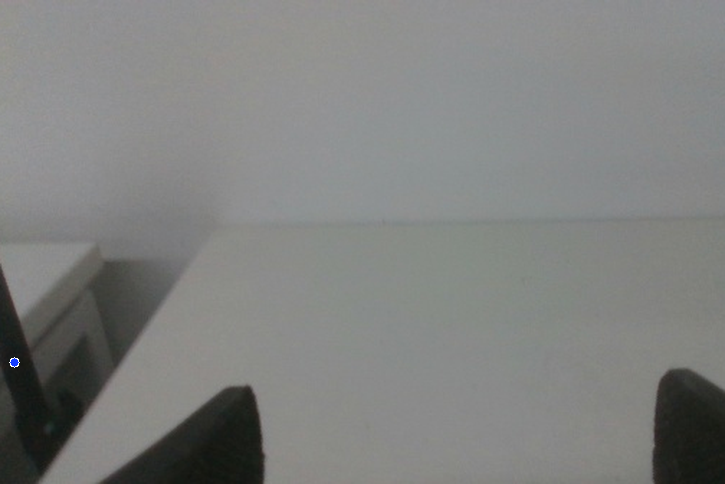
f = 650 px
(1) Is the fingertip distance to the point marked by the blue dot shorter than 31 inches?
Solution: Yes
